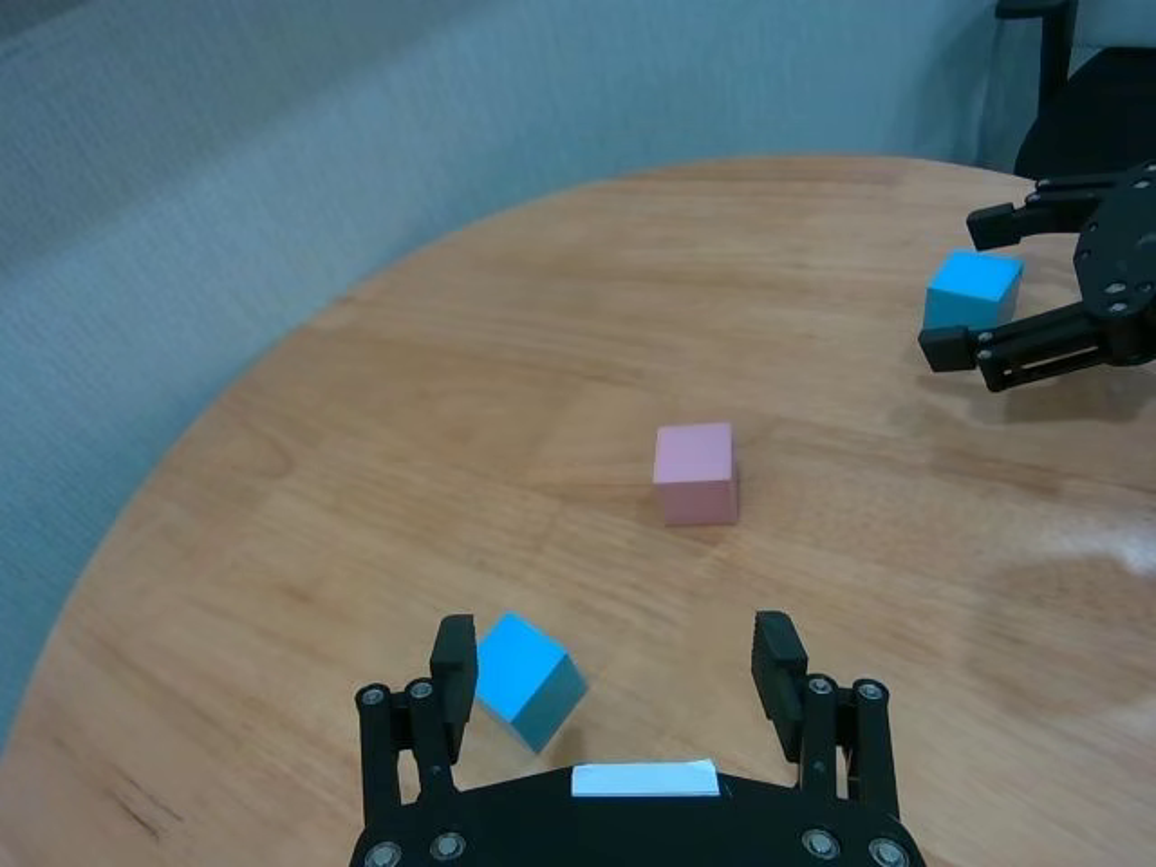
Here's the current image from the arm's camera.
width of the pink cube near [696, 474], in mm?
31

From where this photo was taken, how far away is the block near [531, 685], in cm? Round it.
24

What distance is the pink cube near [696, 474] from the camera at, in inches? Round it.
11

